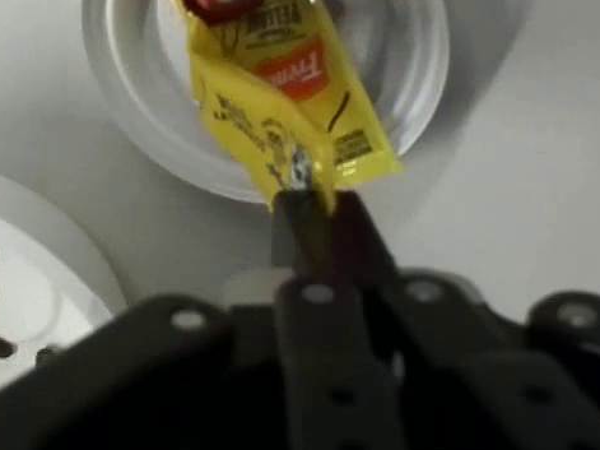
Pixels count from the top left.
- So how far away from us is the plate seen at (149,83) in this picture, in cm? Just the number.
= 25.6
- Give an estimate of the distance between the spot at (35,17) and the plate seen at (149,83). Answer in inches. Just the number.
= 1.5
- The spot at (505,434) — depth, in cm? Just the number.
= 9.9
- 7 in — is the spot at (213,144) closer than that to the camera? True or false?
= false
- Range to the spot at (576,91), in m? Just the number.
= 0.243
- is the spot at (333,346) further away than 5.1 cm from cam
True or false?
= true
